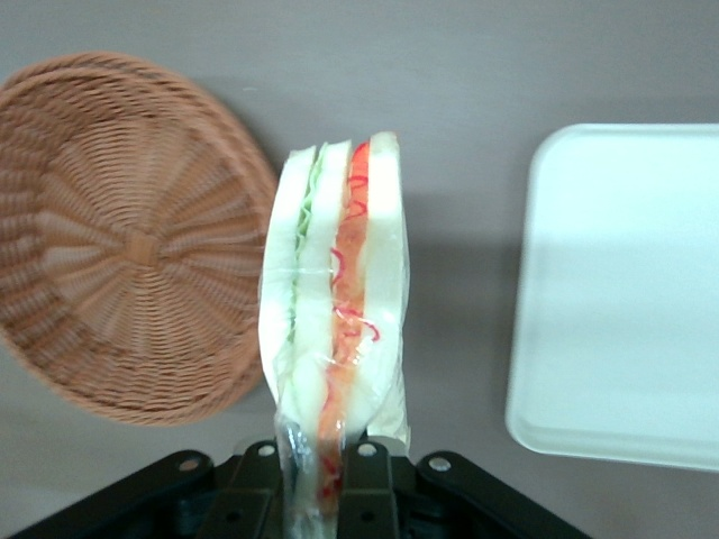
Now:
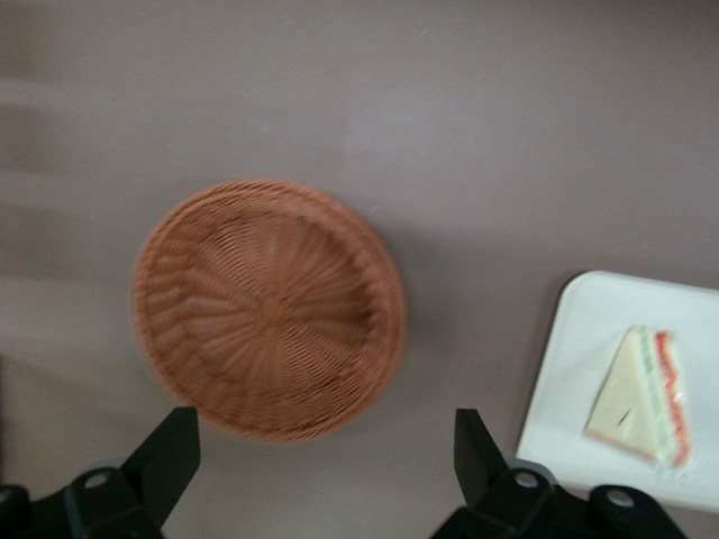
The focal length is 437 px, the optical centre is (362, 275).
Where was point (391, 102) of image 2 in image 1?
out of view
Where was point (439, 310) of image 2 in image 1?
hidden
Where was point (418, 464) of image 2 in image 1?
hidden
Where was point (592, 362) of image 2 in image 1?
[598, 269]
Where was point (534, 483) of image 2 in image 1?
on the gripper
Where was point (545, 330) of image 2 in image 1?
[518, 230]
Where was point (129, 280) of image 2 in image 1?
out of view
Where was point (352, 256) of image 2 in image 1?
[223, 158]
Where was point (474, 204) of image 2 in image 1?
[381, 56]
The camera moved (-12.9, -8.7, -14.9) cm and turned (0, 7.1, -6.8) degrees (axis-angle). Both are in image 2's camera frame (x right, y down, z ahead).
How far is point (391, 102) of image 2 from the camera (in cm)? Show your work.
In image 1: out of view, so can't triangulate
Depth by eye ~ 45.7 cm
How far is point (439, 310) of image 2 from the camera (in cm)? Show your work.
In image 1: hidden, so can't triangulate
Depth by eye ~ 50.4 cm
